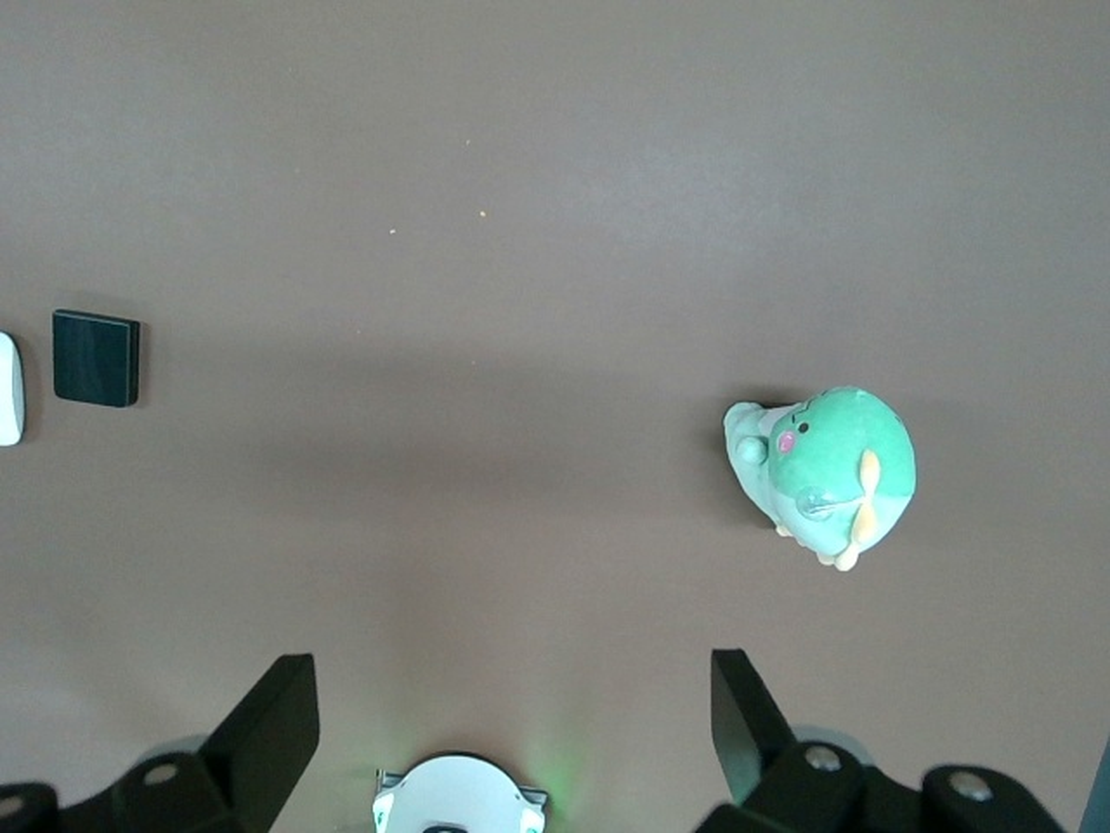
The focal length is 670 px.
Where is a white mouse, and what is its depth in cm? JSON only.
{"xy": [9, 356], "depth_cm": 62.8}
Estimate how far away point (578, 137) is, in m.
0.58
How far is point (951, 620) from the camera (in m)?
0.67
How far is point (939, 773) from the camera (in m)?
0.10
